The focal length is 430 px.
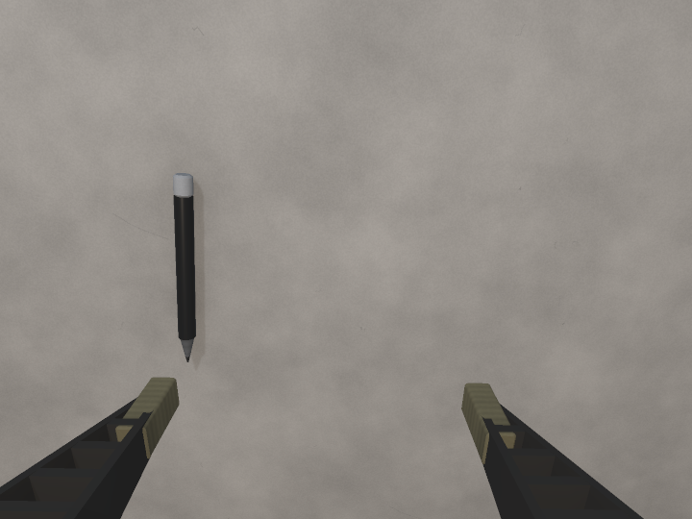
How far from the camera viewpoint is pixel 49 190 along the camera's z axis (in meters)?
0.193

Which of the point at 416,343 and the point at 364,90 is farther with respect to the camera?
the point at 416,343

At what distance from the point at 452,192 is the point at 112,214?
157mm

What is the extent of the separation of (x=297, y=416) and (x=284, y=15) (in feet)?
0.649

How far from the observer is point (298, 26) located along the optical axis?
0.172m

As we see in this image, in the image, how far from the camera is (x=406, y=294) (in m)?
0.214

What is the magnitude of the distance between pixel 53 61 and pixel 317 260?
138 mm

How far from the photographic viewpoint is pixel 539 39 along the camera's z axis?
176mm

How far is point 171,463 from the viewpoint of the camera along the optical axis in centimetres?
24.9

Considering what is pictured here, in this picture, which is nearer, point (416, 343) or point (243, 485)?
point (416, 343)

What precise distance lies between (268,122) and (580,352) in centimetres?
19.7

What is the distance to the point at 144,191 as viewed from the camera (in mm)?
194

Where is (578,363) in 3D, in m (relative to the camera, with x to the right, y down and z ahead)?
(0.125, 0.056, 0.231)

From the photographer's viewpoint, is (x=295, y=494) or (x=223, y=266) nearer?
(x=223, y=266)

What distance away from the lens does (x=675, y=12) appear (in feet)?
0.568

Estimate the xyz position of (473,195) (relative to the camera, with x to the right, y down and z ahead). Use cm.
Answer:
(5.9, -3.0, 19.8)

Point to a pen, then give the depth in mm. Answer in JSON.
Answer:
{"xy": [185, 259], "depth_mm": 197}

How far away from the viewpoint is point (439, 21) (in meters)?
0.173
